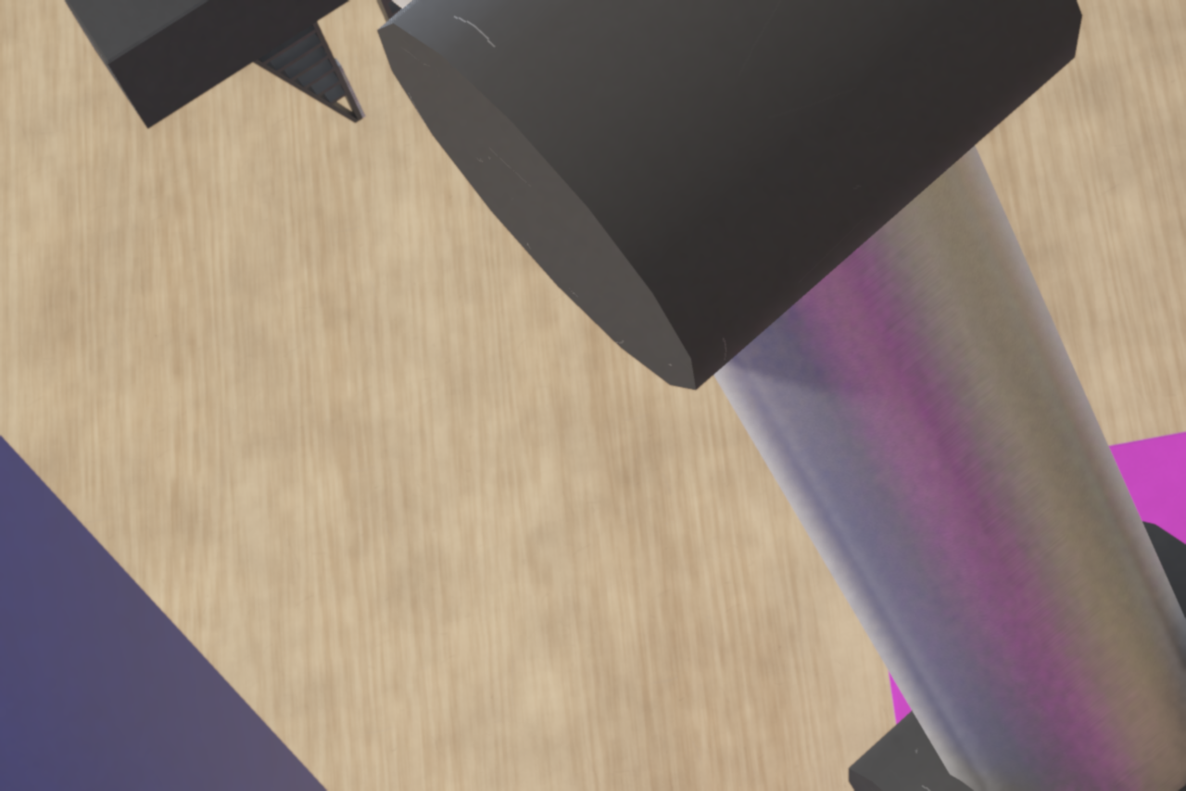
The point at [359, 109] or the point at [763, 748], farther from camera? The point at [763, 748]
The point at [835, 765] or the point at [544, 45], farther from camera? The point at [835, 765]
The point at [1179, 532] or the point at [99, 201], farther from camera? The point at [99, 201]
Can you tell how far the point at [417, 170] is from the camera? ~221cm
